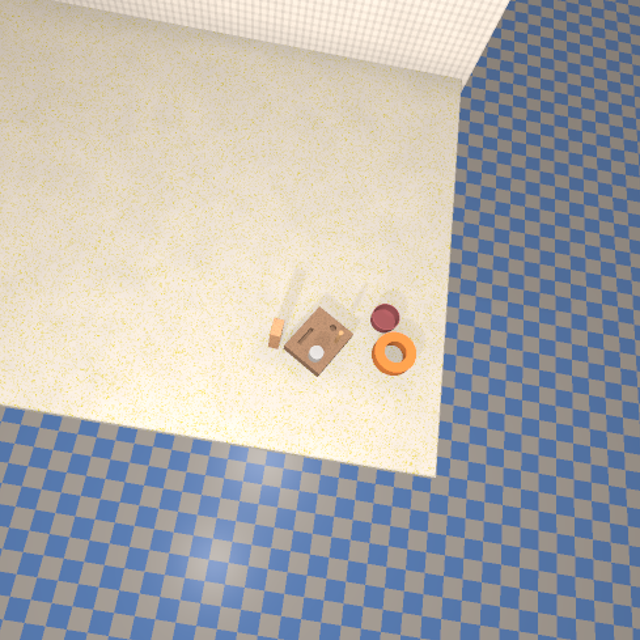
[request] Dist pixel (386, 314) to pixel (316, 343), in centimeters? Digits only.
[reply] 12
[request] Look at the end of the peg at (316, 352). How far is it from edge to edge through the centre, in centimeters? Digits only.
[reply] 2
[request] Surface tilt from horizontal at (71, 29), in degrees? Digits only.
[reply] 0
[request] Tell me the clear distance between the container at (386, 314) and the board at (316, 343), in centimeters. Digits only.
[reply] 4
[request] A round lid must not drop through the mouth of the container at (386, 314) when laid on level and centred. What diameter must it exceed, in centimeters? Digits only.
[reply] 4
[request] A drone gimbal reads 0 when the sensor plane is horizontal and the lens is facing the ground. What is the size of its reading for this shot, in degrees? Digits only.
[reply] 22
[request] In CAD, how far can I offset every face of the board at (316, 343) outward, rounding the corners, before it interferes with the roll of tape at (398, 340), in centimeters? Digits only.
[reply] 3
